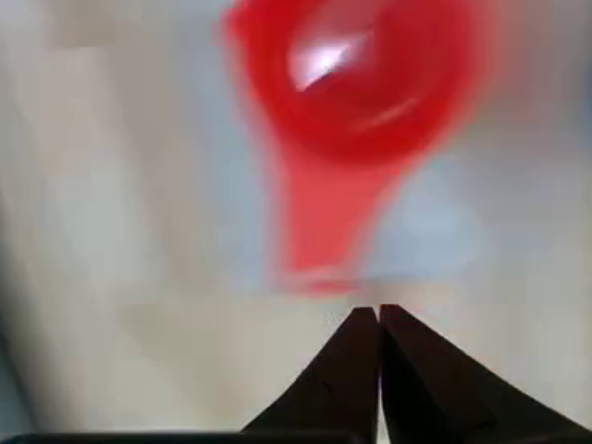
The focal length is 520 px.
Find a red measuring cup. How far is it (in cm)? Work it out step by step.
Location: (356, 31)
Edge pixels: (270, 123), (477, 79)
Apparent span = √((477 - 270)² + (123 - 79)²) = 212 px
Actual span ≈ 9.6 cm
Distance = focal length × actual span / apparent span = 520 × 9.6 / 212 = 23.5 cm
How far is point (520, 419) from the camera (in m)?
0.061
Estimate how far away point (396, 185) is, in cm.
24.7
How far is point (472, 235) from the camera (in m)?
0.251
